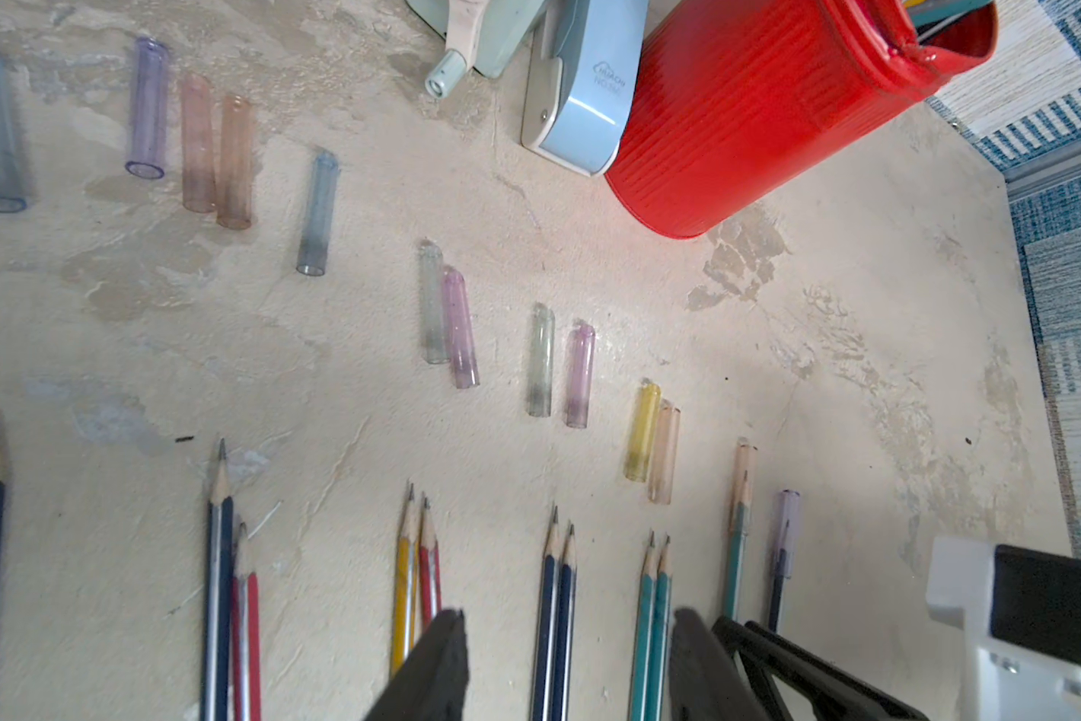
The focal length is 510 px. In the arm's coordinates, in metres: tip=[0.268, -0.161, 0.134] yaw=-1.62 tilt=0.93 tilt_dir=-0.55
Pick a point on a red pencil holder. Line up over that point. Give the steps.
Red pencil holder: at (787, 60)
Going straight down, the gripper lands at: (402, 580)
Offset right in the image: about 0.101 m
Offset up in the image: about 0.181 m
Image right, in the arm's axes = (cos(yaw), sin(yaw)) = (cos(-1.62), sin(-1.62)) = (-0.049, -0.999)
Image up, in the arm's axes = (-sin(yaw), cos(yaw)) = (0.999, -0.049)
Move = offset right * image right + offset up * image up = 0.101 * (-0.049, -0.999) + 0.181 * (0.999, -0.049) = (0.176, -0.110) m
Goal = tip + move = (0.268, -0.161) + (0.176, -0.110) = (0.444, -0.271) m
Distance to move = sqrt(0.176^2 + (-0.110)^2) = 0.208 m
Lined up already (within 0.02 m)? 0.208 >= 0.02, so no
